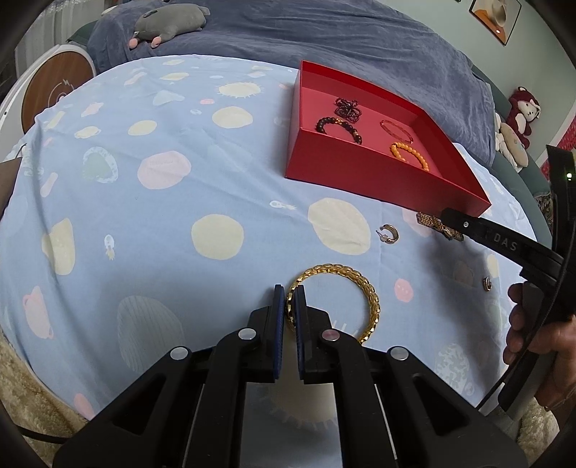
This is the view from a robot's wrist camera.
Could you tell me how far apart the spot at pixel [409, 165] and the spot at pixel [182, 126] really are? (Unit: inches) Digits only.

9

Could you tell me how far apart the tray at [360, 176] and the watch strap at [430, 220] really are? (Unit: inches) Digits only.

4

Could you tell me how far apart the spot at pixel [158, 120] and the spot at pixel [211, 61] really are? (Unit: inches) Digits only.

11

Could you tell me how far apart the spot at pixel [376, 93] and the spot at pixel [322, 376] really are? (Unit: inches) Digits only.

16

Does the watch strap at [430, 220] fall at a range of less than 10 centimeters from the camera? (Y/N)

N

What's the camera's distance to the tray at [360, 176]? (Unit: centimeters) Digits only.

17

